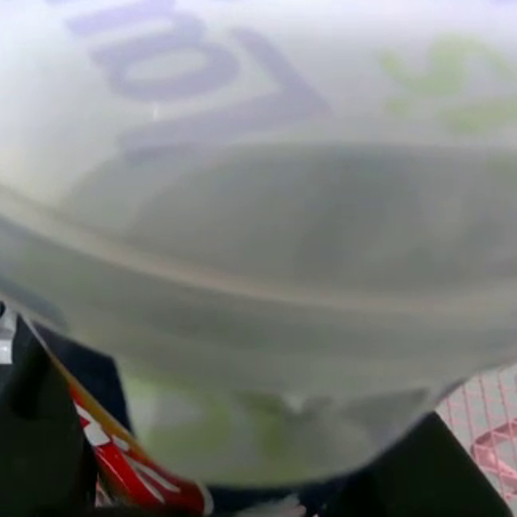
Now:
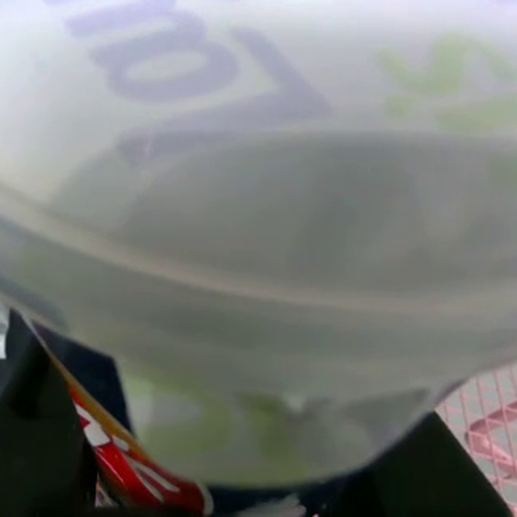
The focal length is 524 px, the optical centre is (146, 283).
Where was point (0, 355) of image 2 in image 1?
[7, 360]
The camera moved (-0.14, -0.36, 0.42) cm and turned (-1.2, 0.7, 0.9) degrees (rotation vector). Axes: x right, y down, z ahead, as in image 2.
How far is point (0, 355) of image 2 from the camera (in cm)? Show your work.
Match in image 1: (7, 360)
Lens distortion: small
With the camera's turn undone = (7, 360) rotated by (1.2, -0.7, -0.9) degrees = (2, 351)
Shift in y = 351 - 355 = -4 px, too small to triangulate
Estimated depth ≈ 64.9 cm
